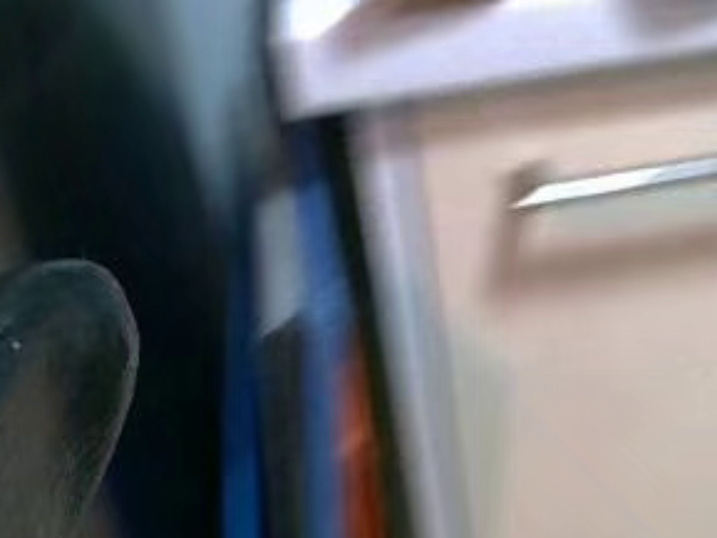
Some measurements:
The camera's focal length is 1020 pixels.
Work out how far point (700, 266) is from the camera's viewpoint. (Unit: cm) About 50.2cm.
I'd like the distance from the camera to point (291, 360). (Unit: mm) Looks like 392mm.
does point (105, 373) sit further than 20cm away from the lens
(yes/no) No.
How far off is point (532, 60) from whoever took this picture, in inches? Estimated at 16.6in.
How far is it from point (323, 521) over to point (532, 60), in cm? Looks like 21.5cm.
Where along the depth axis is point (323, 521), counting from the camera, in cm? I'd estimate 44.0cm.
